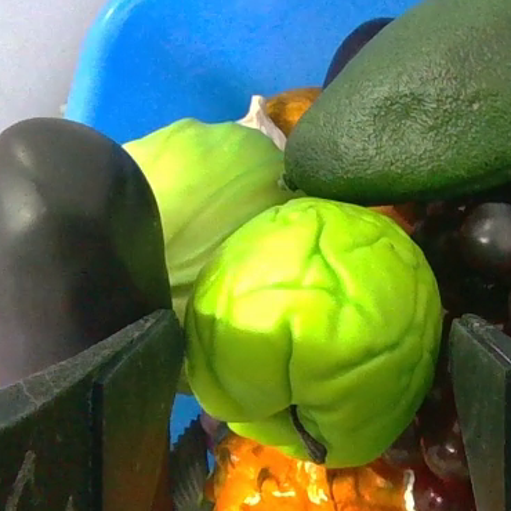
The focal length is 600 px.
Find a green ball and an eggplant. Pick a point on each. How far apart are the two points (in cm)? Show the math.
Green ball: at (312, 315), depth: about 13.1 cm
Eggplant: at (65, 246), depth: about 12.2 cm
Offset across the image: about 5.2 cm
Depth offset = 13.1 - 12.2 = 0.9 cm
Total distance = sqrt(offset across the image^2 + depth offset^2) = sqrt(5.2^2 + 0.9^2) = 5.3 cm
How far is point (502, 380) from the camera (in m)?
0.099
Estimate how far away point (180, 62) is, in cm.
29.8
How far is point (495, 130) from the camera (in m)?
0.149
